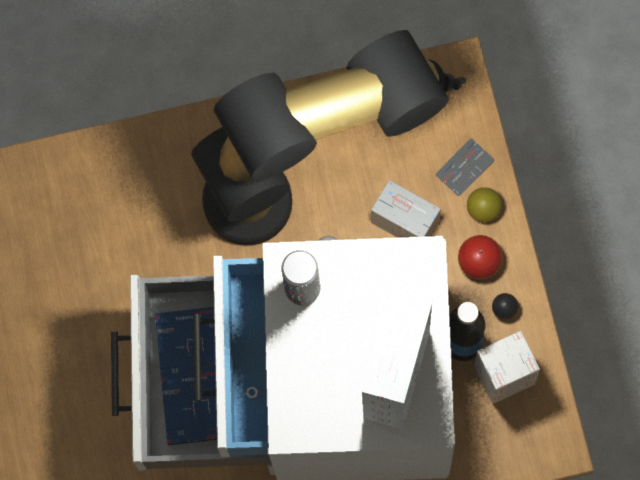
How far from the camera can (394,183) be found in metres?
3.679

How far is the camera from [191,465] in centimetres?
353.5

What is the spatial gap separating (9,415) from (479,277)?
2.547 feet

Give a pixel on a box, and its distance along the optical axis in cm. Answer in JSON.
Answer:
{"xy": [506, 367], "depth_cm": 355.5}

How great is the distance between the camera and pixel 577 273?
436.9 cm

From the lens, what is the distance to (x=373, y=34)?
176.94 inches

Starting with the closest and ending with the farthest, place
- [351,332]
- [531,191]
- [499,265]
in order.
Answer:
[351,332] → [499,265] → [531,191]

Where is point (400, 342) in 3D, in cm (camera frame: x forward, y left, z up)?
(316.3, -10.9, -13.9)

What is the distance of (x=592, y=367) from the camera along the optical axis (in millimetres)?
4326

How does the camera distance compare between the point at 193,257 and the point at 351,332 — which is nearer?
the point at 351,332

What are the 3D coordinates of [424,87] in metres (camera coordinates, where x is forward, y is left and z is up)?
(3.424, -0.154, 0.224)

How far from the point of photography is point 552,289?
14.315 feet

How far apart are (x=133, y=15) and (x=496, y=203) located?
3.625ft

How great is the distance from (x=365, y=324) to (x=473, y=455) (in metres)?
0.384

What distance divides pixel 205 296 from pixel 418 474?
0.430 m

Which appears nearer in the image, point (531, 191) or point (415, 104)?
point (415, 104)

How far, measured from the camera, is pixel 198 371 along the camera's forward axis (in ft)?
11.262

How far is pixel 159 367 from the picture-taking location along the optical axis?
11.774ft
